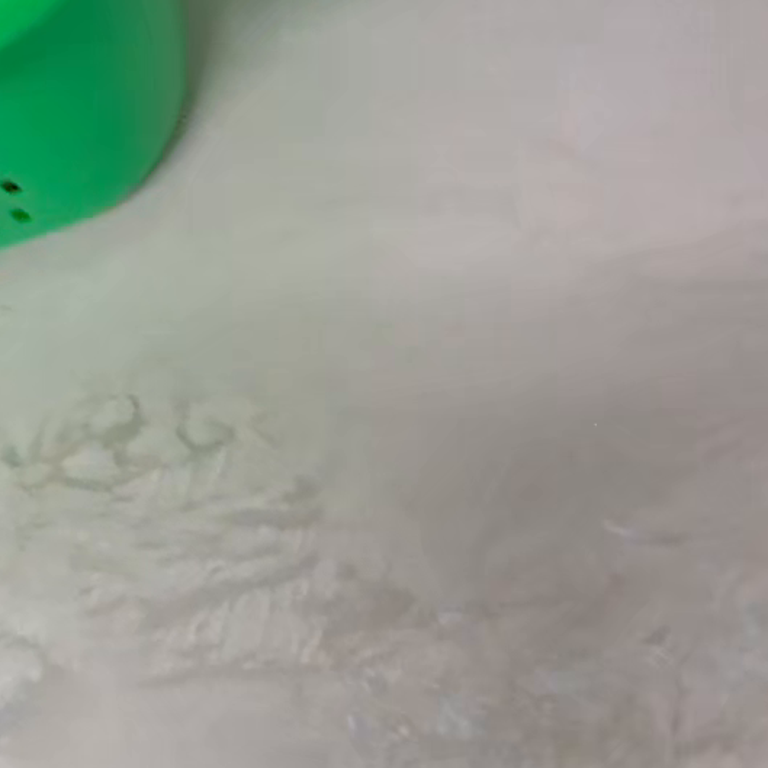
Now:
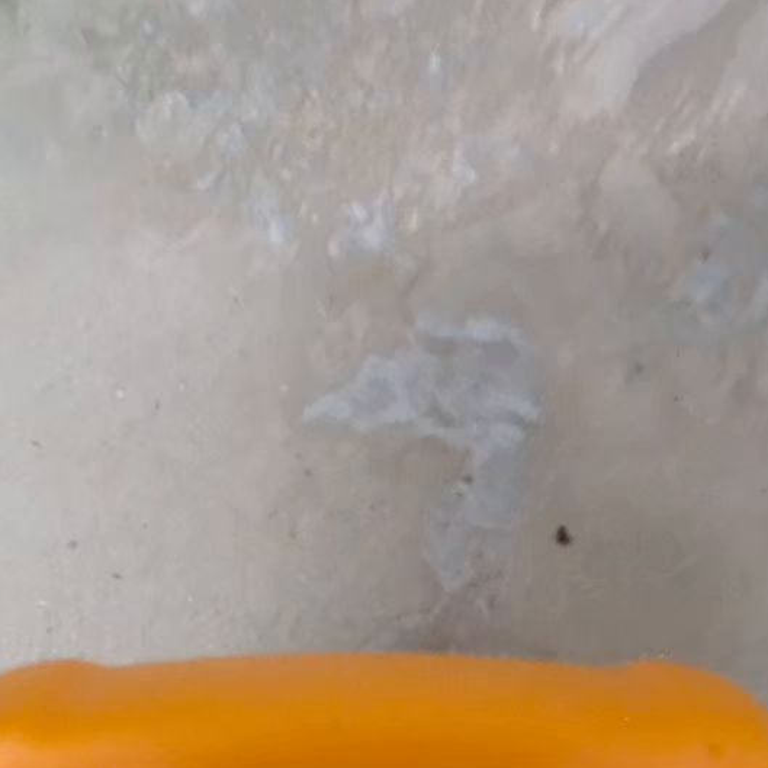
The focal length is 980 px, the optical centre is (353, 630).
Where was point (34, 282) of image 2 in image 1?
out of view
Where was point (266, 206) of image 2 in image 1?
out of view
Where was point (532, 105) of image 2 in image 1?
out of view
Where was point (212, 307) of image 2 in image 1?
out of view
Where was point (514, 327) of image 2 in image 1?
out of view
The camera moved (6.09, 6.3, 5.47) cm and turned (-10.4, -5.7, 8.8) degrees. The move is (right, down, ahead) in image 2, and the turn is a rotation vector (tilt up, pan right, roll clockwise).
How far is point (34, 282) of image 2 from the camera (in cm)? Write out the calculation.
In image 1: out of view, so can't triangulate
Estimated depth ≈ 15.2 cm
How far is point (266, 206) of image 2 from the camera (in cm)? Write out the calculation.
In image 1: out of view, so can't triangulate
Estimated depth ≈ 14.2 cm
